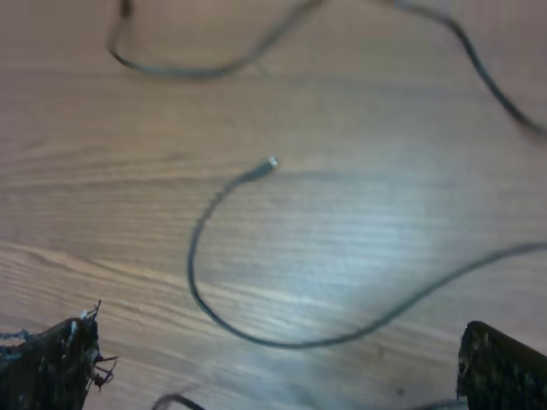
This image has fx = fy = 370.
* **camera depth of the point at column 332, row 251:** 13 inches
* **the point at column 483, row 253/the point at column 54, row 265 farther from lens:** the point at column 54, row 265
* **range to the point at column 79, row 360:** 3 inches
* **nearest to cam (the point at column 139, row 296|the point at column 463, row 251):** the point at column 463, row 251
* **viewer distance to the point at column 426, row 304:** 12 inches
